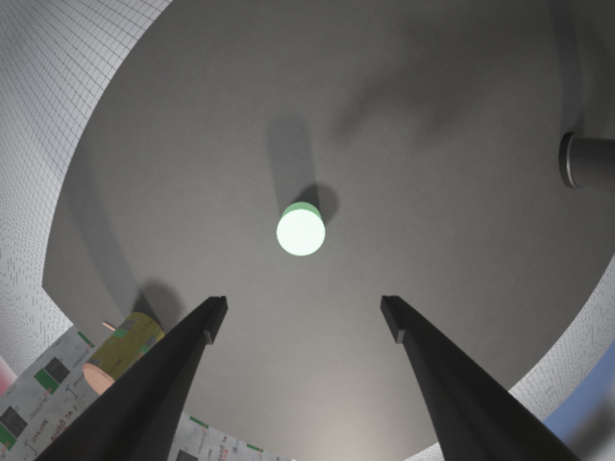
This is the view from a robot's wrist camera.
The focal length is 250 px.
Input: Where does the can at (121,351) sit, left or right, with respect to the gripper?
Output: Confirmed: left.
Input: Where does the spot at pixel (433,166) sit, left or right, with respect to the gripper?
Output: Confirmed: right.
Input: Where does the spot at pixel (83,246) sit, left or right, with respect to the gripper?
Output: Confirmed: left.
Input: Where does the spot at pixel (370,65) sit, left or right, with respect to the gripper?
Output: Confirmed: right.
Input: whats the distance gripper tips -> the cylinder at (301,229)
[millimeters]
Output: 116 millimetres in a straight line.
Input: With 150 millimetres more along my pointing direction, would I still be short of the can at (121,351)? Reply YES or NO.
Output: NO
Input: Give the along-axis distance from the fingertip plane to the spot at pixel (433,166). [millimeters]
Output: Roughly 156 millimetres ahead of the tips.
